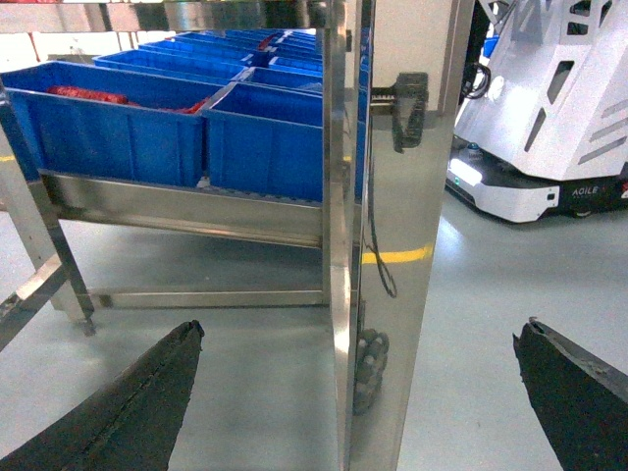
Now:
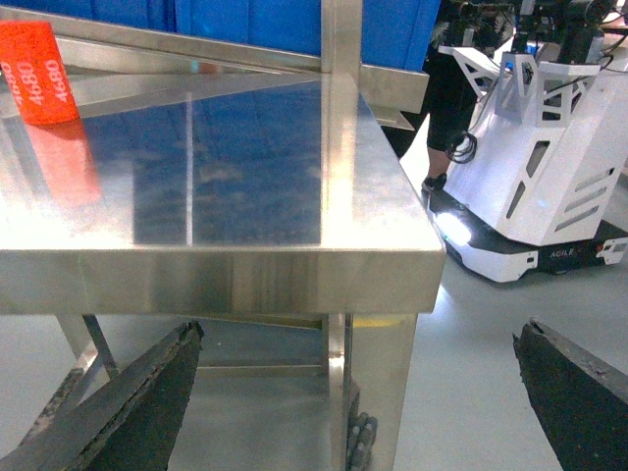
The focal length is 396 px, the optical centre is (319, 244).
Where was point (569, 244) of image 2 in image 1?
[593, 181]
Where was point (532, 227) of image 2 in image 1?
[553, 159]
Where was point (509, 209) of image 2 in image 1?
[528, 141]
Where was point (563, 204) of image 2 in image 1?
[588, 133]
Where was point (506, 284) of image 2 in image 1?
[524, 224]
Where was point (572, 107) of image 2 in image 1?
[601, 18]
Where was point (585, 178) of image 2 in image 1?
[613, 102]
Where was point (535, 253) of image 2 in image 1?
[556, 189]
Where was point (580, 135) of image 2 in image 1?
[609, 51]
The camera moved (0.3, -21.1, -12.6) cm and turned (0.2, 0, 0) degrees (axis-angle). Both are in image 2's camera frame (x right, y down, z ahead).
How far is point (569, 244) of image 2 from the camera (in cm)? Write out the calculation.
Same point in image 1: (593, 181)
Lens distortion: small
Without the rotation = (593, 181) rotated by (-0.2, 0, 0) degrees = (593, 182)
Parallax in y = 182 - 244 = -62 px
Pixels from centre = 182 - 244 = -62 px
Depth = (focal length * move down - pixels from centre * move ahead) / parallax = (396 * (-21.1) - (-62) * (-12.6)) / (-62) = (-8355.6 - 781.2) / (-62) = -9136.8 / (-62) = 147.4 cm
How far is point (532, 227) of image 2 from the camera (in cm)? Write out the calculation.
Same point in image 1: (553, 159)
Lens distortion: small
Without the rotation = (553, 159) rotated by (-0.2, 0, 0) degrees = (553, 160)
Parallax in y = 160 - 227 = -67 px
Pixels from centre = 160 - 244 = -84 px
Depth = (focal length * move down - pixels from centre * move ahead) / parallax = (396 * (-21.1) - (-84) * (-12.6)) / (-67) = (-8355.6 - 1058.4) / (-67) = -9414 / (-67) = 140.5 cm
